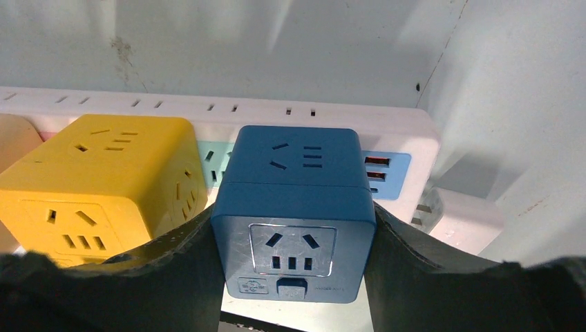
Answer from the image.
In standard image coordinates, where y grows downward, which of the blue cube plug or the power strip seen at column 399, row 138 has the larger y value?
a: the power strip
b: the blue cube plug
b
If this image were mirrored left-to-right, would the power strip then be to the left or right of the yellow adapter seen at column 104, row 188?
a: right
b: left
b
To wedge a folded napkin into the gap between the yellow adapter and the blue cube plug, which side of the blue cube plug should it go against, from the camera's view: left or right?
a: right
b: left
b
Which way does the power strip travel if it's shoved outward, away from the photo's middle, left or right?
a: right
b: left
a
Suppose you skip the power strip except when it is nearer the camera than the blue cube plug. Do you skip the power strip?
a: no
b: yes
b
With depth measured from the camera, does `depth(the blue cube plug) > depth(the power strip)` hold?
a: yes
b: no
b
